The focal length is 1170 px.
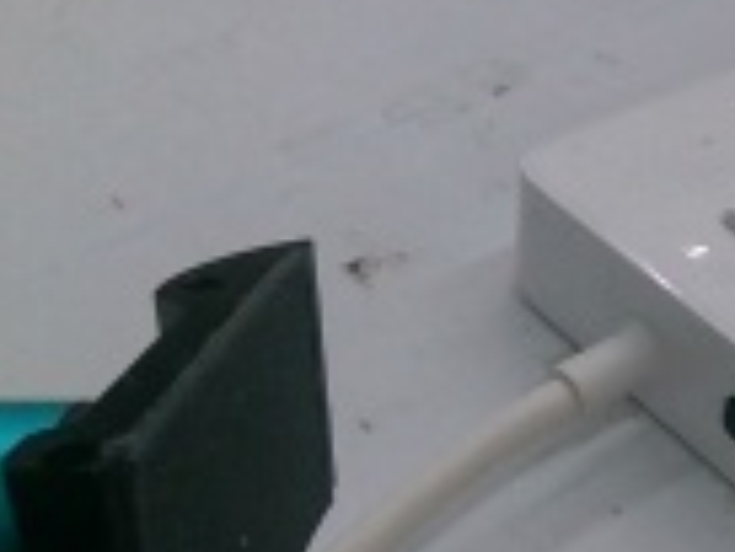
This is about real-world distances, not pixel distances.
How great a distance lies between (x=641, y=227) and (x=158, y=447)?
136 millimetres

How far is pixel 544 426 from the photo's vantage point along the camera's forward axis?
0.185m

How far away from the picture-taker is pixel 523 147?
0.274 metres

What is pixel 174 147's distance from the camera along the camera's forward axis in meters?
0.282

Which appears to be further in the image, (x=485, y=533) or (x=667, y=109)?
(x=667, y=109)

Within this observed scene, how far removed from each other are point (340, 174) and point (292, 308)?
0.558 feet

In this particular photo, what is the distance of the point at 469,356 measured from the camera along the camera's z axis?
220mm

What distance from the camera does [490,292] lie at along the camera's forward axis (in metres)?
0.234

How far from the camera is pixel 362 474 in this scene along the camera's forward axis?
0.653 feet

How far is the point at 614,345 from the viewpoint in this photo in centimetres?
19.1

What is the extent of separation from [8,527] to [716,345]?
0.123 meters

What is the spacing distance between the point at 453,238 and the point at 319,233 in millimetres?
28

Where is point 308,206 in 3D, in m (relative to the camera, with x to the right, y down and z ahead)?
(-0.011, -0.015, 0.261)

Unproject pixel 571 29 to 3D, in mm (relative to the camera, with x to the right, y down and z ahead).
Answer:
(57, -68, 319)

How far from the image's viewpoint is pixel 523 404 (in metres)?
0.185

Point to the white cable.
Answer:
(426, 506)
